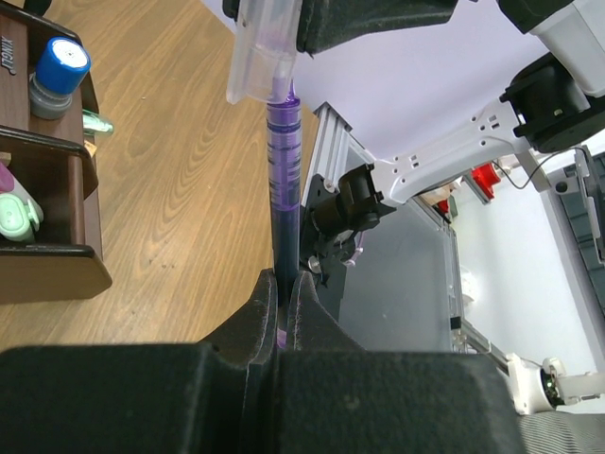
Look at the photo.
What's the 3D distance the thin purple pen located at column 282, row 180 to pixel column 181, row 25, in cm? A rough figure will do. Answer in a sentence.
Answer:
It comes to 59 centimeters.
Depth of pixel column 30, row 134 from the viewer, in cm? A rough figure will do. Tell me briefly.
Answer:
Roughly 24 centimeters from the viewpoint.
The pale green marker located at column 17, row 213 — depth, in cm? A rough figure will do. Tell me briefly.
Answer:
Estimated at 19 centimeters.
Checking: how far is pixel column 11, row 181 from my camera right now, in cm? A rough figure will do. Tell me briefly.
Answer:
20 centimeters, roughly.
If I'm looking through this camera, how far away is the thin purple pen located at column 282, row 180, in cm? A rough figure will do. Tell me briefly.
Answer:
Looks like 11 centimeters.
Which of pixel column 551, row 149 and pixel column 359, row 131 is the camera farther from? Tell me briefly.
Answer:
pixel column 359, row 131
Say the depth of pixel column 575, row 393. In cm, please. A rough figure will do. Tell me briefly.
Answer:
About 92 centimeters from the camera.
How distant is pixel column 575, row 393 from the pale green marker located at column 17, row 213, in cm? A rough figure will do. Answer in a sentence.
Answer:
The distance is about 118 centimeters.
